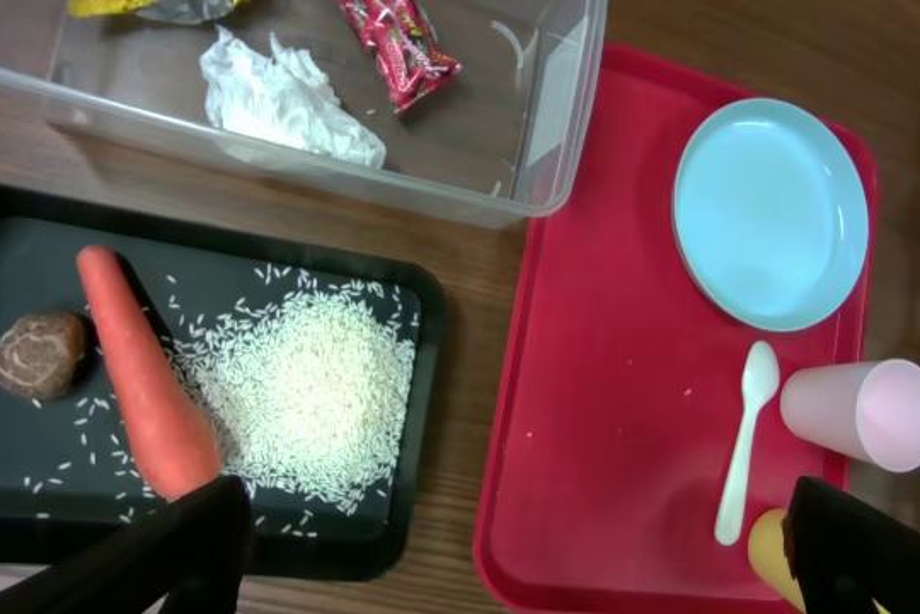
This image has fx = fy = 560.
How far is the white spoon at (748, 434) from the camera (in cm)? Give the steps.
True size ~ 15.9 cm
Edge pixels: (727, 545), (767, 343)
Apparent size = sqrt((767 - 727)**2 + (545 - 343)**2) = 206 px
Distance = focal length * true size / apparent size = 560 * 15.9 / 206 = 43.2 cm
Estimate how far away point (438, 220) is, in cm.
38.1
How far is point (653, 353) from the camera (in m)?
0.416
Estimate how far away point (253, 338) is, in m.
0.338
